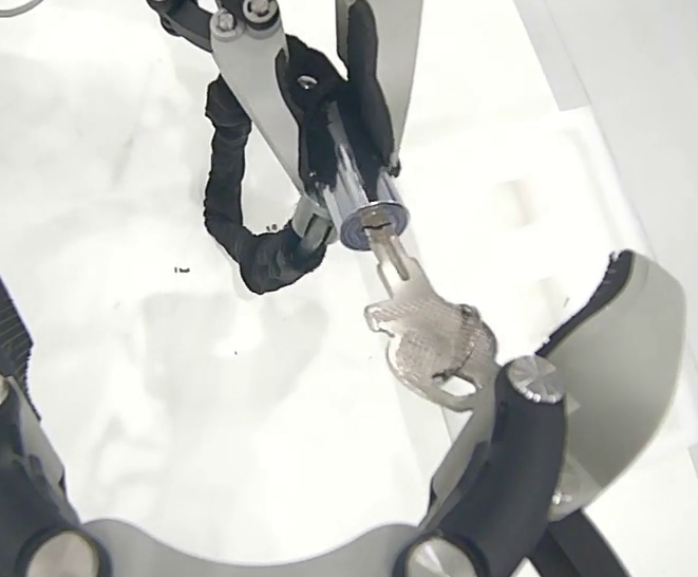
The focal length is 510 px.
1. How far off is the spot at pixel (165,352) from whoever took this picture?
around 385 millimeters
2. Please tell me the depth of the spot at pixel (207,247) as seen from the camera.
around 399 millimeters
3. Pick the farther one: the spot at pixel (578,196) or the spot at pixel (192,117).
the spot at pixel (578,196)
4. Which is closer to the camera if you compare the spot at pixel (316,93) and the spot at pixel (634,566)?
the spot at pixel (316,93)
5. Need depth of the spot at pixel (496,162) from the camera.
around 448 millimeters
